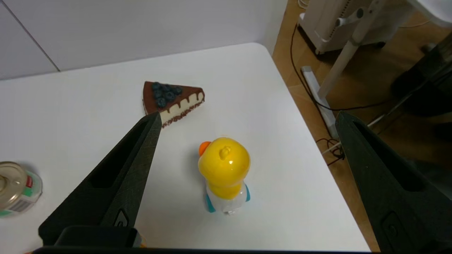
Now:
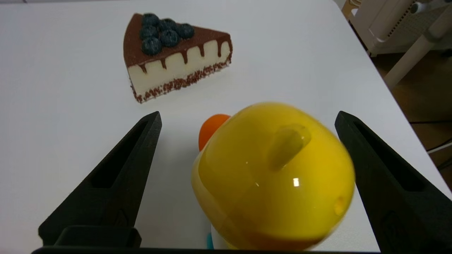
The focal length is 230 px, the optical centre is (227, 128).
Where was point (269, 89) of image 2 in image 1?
[229, 114]
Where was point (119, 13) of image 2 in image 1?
[126, 72]
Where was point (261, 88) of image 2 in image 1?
[224, 114]
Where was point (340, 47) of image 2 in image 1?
[270, 80]
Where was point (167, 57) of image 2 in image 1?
[170, 107]
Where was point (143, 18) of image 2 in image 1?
[152, 85]
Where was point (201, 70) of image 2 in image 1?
[188, 108]
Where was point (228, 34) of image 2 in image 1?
[201, 88]
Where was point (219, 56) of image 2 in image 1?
[197, 100]
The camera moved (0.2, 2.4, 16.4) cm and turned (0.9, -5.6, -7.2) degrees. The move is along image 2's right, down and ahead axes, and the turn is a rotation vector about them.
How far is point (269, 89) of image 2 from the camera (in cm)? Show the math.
In image 1: (229, 114)
Lens distortion: small
With the camera's turn undone = (229, 114) rotated by (-0.9, 5.6, 7.2) degrees = (253, 119)
Disparity in y = 119 - 89 = 30 px
Pixels from centre = 119 - 128 = -9 px
Depth = (focal length · move down - pixels from centre · move ahead) / disparity = (230 · 2.4 - (-9) · 16.4) / 30 = (552 - (-147.6)) / 30 = 699.6 / 30 = 23.3 cm
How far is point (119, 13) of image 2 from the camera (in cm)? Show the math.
In image 1: (126, 72)
Lens distortion: small
With the camera's turn undone = (126, 72) rotated by (-0.9, 5.6, 7.2) degrees = (159, 67)
Disparity in y = 67 - 13 = 54 px
Pixels from centre = 67 - 128 = -61 px
Depth = (focal length · move down - pixels from centre · move ahead) / disparity = (230 · 2.4 - (-61) · 16.4) / 54 = (552 - (-1000.4)) / 54 = 1552.4 / 54 = 28.7 cm
